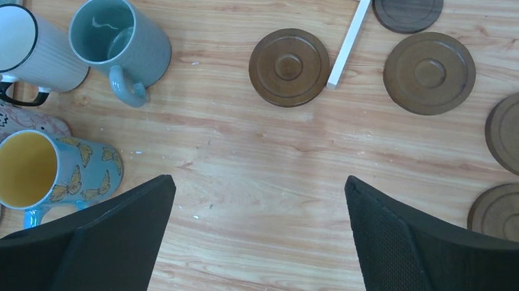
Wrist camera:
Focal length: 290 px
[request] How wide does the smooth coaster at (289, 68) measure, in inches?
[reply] Roughly 4.3 inches.
